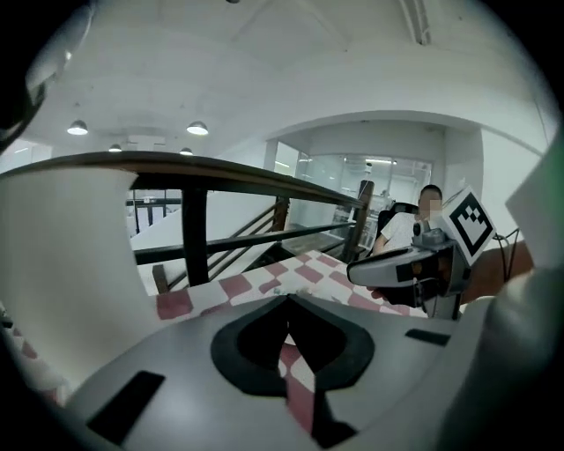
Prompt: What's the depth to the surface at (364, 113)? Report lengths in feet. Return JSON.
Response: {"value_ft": 3.9}

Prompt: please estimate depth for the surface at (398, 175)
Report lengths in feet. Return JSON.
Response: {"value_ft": 8.4}

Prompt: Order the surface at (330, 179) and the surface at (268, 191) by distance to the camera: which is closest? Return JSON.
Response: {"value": "surface at (268, 191)"}

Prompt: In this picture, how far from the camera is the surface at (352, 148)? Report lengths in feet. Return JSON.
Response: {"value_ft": 9.1}

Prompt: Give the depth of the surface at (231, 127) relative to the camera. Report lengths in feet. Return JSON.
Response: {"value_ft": 10.3}

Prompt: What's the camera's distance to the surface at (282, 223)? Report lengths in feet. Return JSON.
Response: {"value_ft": 8.1}

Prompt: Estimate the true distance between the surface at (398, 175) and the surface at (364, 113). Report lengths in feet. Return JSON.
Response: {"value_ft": 7.5}

